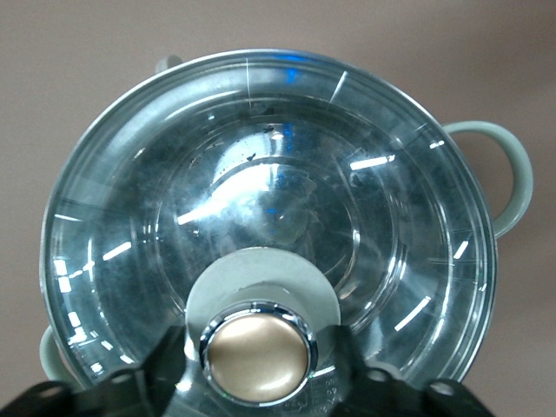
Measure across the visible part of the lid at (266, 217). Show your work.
Actual span ≈ 22.9 cm
Endpoints: (46, 216), (489, 220)
Span in pixels = sqrt((489 - 46)^2 + (220 - 216)^2) = 443 px
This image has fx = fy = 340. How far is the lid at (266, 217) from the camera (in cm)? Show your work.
Distance from the camera = focal length * actual span / span in pixels = 340 * 22.9 / 443 = 17.6 cm
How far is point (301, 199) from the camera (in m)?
0.197
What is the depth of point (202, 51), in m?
0.292
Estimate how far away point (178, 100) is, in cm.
17.4
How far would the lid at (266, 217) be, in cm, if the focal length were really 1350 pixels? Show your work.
Distance from the camera = focal length * actual span / span in pixels = 1350 * 22.9 / 443 = 69.8 cm
